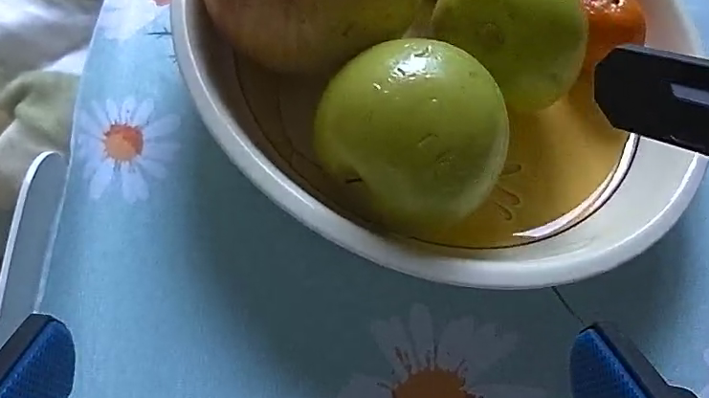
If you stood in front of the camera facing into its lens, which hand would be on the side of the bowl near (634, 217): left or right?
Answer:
left
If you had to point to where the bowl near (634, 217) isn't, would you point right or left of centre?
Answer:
left
